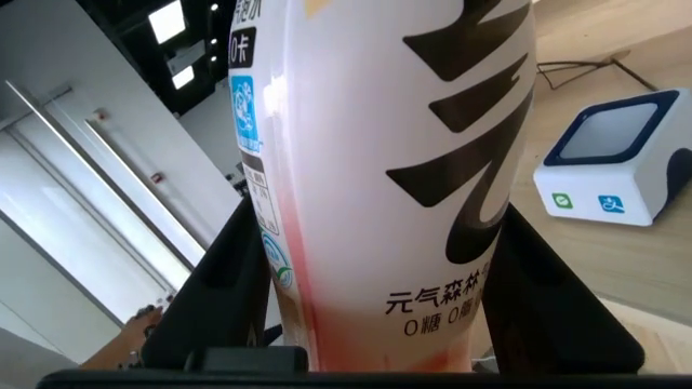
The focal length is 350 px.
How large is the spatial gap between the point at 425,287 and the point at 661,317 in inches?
9.77

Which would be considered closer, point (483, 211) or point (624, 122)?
point (483, 211)

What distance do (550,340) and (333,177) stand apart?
51 mm

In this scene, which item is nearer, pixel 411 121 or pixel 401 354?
pixel 411 121

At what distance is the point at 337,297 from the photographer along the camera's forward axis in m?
0.08

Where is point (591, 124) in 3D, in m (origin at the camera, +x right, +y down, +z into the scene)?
(0.241, -0.067, 0.344)

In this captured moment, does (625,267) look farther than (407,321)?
Yes

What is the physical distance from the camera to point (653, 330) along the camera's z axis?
0.741 ft

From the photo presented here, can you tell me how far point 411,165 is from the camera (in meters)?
0.06

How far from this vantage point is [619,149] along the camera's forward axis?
29.3 centimetres

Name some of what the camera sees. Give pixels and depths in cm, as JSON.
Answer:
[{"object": "scanner", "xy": [616, 157], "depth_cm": 28.8}, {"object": "bottle", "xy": [400, 162], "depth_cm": 6.2}]

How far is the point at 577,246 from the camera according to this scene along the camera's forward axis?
317mm

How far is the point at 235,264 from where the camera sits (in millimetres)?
86

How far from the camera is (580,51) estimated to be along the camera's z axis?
2.230ft

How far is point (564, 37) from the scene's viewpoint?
27.09 inches

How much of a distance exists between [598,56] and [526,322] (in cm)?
76.0

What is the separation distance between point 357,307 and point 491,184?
0.04 metres

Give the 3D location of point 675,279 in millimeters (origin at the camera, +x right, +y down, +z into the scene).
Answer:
(225, 59, 241)
